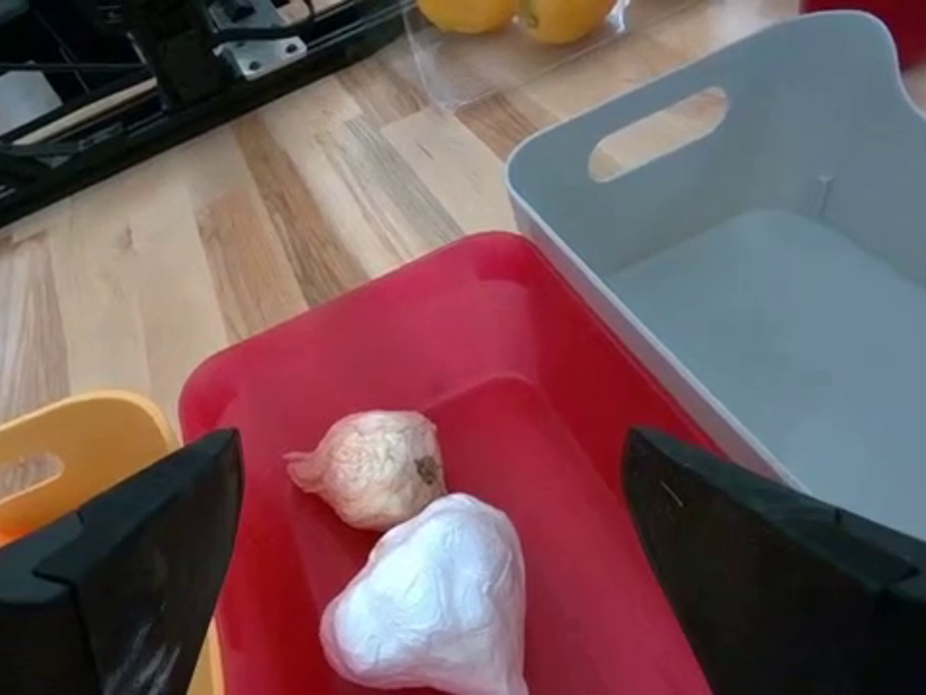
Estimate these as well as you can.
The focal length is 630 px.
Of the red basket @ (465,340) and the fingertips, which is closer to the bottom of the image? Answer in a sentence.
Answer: The fingertips are nearer the bottom of the image than the red basket @ (465,340).
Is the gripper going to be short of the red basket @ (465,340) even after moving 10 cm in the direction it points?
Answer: yes
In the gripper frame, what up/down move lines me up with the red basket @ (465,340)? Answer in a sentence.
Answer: Shift 2.4 cm down.
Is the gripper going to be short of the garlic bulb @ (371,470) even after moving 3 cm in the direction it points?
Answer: yes
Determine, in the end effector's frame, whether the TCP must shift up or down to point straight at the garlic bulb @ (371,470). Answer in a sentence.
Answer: Go down.
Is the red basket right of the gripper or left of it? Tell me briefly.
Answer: Hmm, right.
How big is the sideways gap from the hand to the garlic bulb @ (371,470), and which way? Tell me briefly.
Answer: From here, 1.2 cm to the left.
